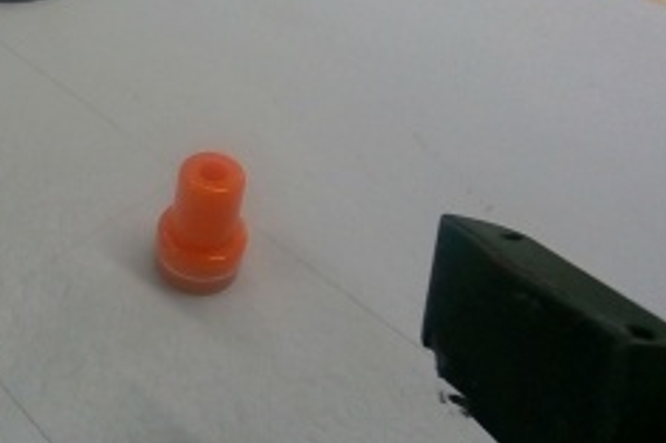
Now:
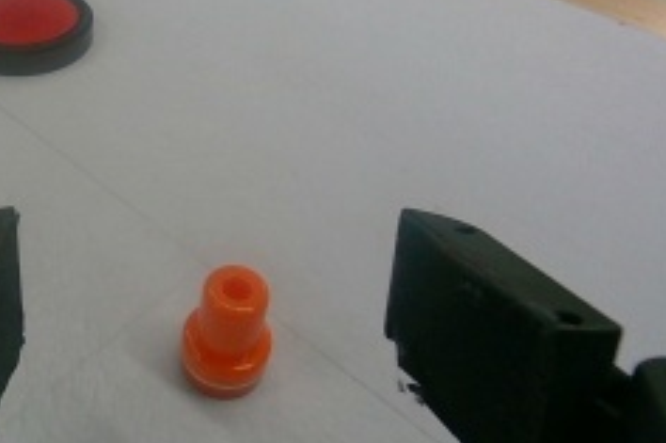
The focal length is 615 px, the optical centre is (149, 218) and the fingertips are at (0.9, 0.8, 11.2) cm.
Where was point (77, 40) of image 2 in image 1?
out of view
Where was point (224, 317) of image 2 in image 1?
[199, 200]
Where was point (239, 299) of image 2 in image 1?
[216, 181]
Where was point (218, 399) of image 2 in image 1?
[192, 294]
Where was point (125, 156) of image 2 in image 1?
[107, 78]
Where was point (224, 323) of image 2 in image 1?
[199, 207]
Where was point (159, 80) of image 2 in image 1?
[145, 12]
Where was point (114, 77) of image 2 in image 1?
[100, 8]
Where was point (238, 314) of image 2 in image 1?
[214, 196]
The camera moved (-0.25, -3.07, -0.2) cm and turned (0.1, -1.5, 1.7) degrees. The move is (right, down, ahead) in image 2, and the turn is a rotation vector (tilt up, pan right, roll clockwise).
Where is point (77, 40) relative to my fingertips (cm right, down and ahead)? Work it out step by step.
In image 1: out of view, so can't triangulate
Depth ≈ 28.7 cm
Right of the camera = (x − centre x) × depth / focal length = (77 − 149) × 28.7 / 615 = -3.4 cm
Down from the camera = (y − centre y) × depth / focal length = (40 − 218) × 28.7 / 615 = -8.3 cm
Offset = (right, down, depth) − fingertips = (-3.4, -8.3, 28.7) − (0.9, 0.8, 11.2) = (-4.3, -9.1, 17.5) cm
Between the fingers? no
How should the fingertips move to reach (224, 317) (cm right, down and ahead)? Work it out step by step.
In image 1: (199, 200)
Lens distortion: small
With the camera's turn undone = (199, 200) rotated by (-0.1, 1.5, -1.7) degrees = (215, 199)
Shift in y = 199 − 317 = -118 px
Pixels from centre = 199 − 218 = -19 px
Depth = (focal length × move down − pixels from centre × move ahead) / shift = (615 × (-3.07) − (-19) × (-0.2)) / (-118) = (-1888.05 − 3.8) / (-118) = -1891.85 / (-118) = 16.0 cm
Right of the camera = (x − centre x) × depth / focal length = (224 − 149) × 16.0 / 615 = 2.0 cm
Down from the camera = (y − centre y) × depth / focal length = (317 − 218) × 16.0 / 615 = 2.6 cm
Offset = (right, down, depth) − fingertips = (2.0, 2.6, 16.0) − (0.9, 0.8, 11.2) = (1.1, 1.8, 4.8) cm
Between the fingers? no
